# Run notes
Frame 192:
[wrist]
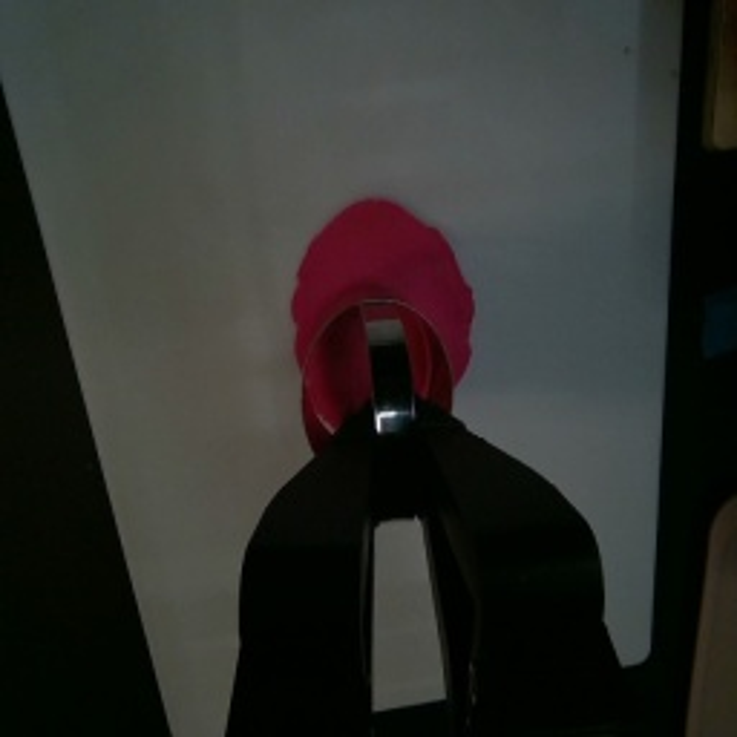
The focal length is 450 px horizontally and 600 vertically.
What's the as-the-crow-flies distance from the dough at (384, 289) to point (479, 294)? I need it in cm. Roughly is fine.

About 5 cm.

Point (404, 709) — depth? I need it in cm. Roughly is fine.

About 26 cm.

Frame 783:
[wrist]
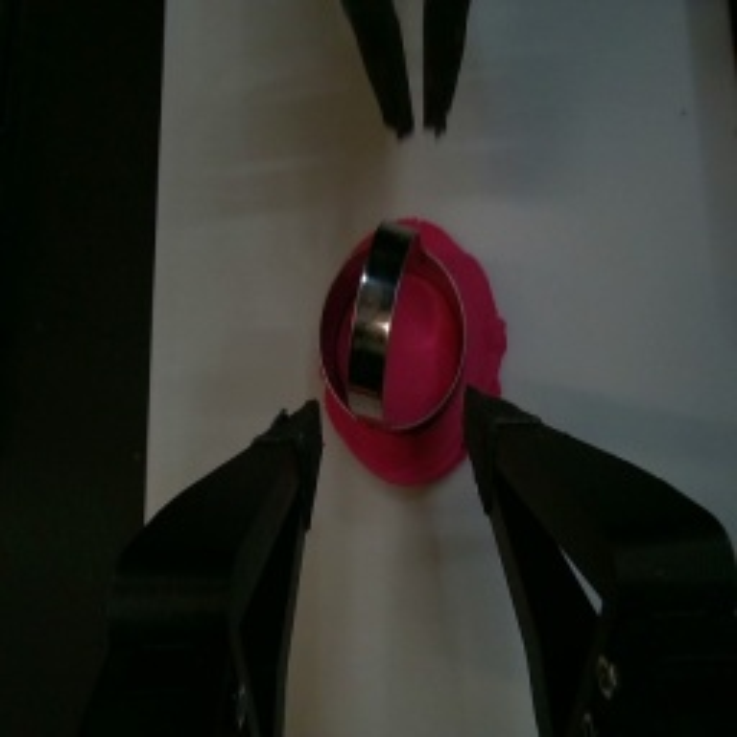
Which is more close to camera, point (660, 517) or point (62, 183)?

Point (660, 517).

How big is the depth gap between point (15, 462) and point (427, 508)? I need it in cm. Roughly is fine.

About 3 cm.

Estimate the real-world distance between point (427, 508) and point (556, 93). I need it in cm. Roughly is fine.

About 16 cm.

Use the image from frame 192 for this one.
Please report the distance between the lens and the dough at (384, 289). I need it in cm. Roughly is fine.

About 19 cm.

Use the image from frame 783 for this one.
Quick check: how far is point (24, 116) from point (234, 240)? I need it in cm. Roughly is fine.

About 14 cm.

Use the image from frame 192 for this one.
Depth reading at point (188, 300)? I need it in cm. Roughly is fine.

About 20 cm.

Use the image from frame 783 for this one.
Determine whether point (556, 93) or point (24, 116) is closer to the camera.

Point (556, 93).

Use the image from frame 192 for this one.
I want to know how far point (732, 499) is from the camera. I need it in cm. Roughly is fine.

About 24 cm.

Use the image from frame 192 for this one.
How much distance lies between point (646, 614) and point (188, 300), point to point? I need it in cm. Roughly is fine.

About 28 cm.

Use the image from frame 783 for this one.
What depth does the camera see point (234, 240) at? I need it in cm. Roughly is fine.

About 22 cm.

